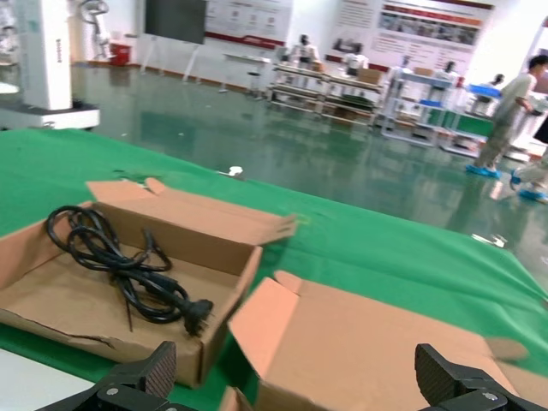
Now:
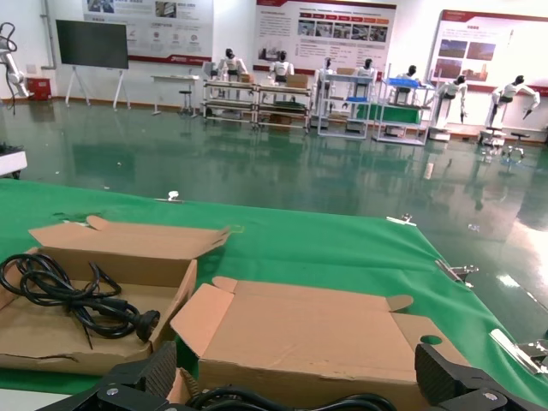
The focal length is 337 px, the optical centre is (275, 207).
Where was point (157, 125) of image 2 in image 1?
[221, 103]
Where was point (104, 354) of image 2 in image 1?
[145, 348]
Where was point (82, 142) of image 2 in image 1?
[150, 110]
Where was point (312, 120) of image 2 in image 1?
[378, 119]
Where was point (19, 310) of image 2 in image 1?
[62, 267]
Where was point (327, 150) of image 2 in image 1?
[388, 152]
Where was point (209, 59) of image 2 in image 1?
[282, 43]
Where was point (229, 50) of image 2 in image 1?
[304, 37]
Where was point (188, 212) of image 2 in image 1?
[250, 192]
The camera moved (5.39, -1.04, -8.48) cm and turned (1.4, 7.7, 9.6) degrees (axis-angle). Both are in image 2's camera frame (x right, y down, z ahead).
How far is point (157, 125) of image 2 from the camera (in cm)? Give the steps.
Same point in image 1: (221, 103)
Lens distortion: small
Corrected for the turn = (221, 103) rotated by (-1.4, -7.7, -9.6) degrees = (157, 123)
Parallax in y = 123 - 125 = -2 px, too small to triangulate
Depth by eye: about 578.4 cm
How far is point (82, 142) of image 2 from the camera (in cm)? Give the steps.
Same point in image 1: (150, 110)
Lens distortion: small
Corrected for the turn = (150, 110) rotated by (-1.4, -7.7, -9.6) degrees = (82, 140)
Parallax in y = 140 - 142 = -2 px, too small to triangulate
Depth by eye: about 454.3 cm
